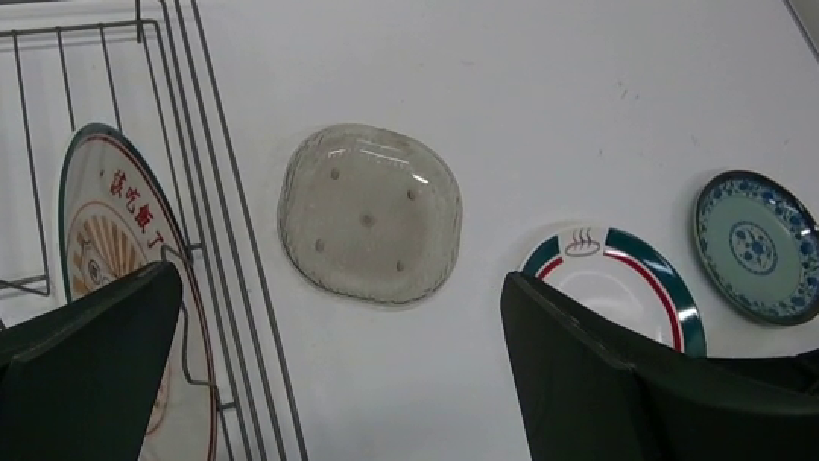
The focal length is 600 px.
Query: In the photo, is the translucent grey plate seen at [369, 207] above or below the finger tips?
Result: above
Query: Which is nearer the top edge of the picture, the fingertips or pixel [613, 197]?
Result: pixel [613, 197]
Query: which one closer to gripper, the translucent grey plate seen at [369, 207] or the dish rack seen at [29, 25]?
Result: the translucent grey plate
